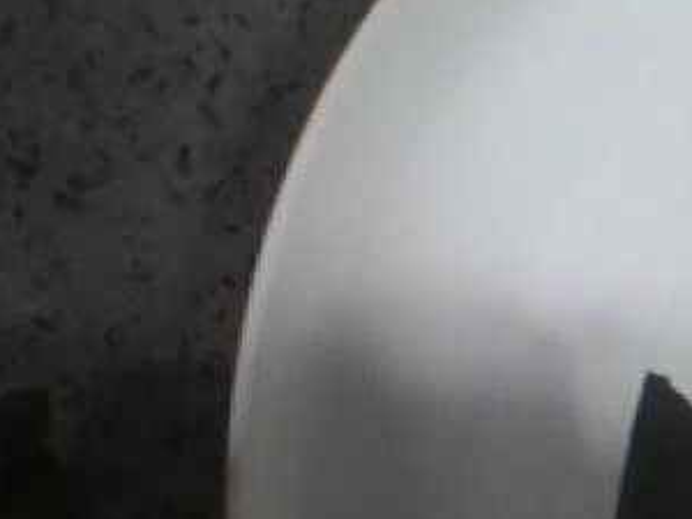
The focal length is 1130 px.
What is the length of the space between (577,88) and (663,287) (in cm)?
2.9

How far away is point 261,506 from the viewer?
0.411 feet

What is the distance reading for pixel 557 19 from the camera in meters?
0.141

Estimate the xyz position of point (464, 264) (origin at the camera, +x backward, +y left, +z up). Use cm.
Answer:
(-14.2, -1.5, -0.1)

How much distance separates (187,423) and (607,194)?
0.201ft

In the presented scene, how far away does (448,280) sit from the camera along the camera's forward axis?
0.141 m

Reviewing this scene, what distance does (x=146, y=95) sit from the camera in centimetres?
13.8

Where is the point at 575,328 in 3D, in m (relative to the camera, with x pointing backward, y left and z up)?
(-0.145, -0.030, -0.009)

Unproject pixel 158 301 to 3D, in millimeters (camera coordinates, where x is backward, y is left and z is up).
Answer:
(-136, 23, -5)

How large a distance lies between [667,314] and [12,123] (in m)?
0.086

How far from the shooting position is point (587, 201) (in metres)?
0.147

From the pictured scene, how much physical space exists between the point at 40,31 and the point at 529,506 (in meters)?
0.084

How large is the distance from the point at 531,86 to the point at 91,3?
5.5 cm

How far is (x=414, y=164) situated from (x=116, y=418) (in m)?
0.046

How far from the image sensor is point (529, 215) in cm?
14.5

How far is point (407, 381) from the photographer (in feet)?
0.463

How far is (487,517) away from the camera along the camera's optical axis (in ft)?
0.471

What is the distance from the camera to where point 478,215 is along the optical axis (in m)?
0.142
